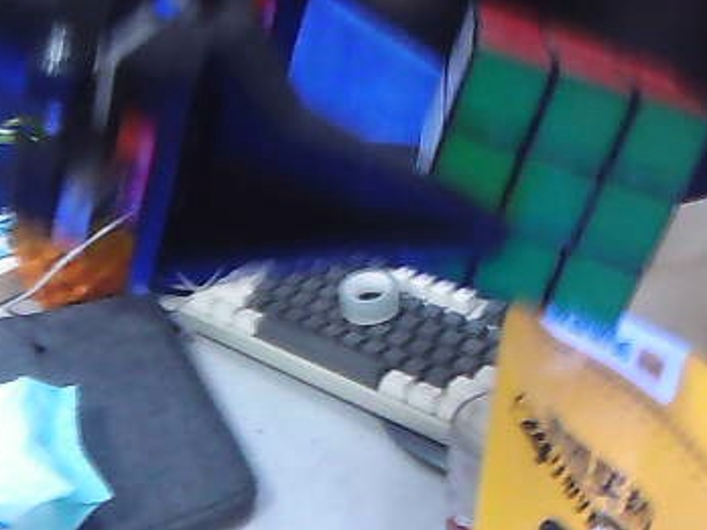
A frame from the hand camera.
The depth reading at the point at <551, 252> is 22.2 cm.
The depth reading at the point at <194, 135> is 20.2 cm.
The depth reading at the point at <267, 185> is 21.3 cm.
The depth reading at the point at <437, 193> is 21.2 cm.
